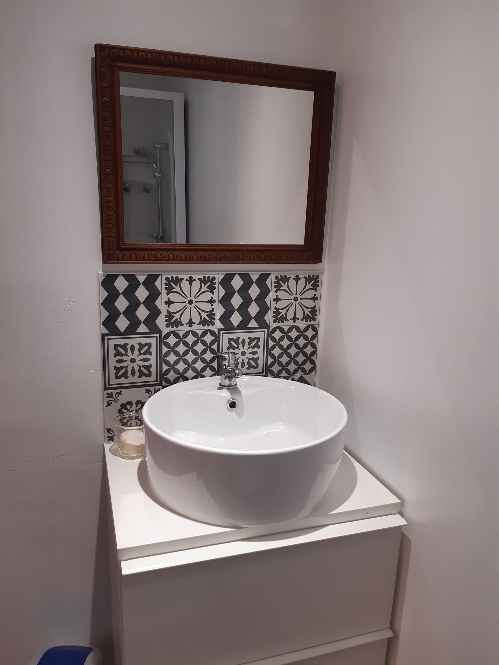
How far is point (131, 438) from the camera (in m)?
1.244
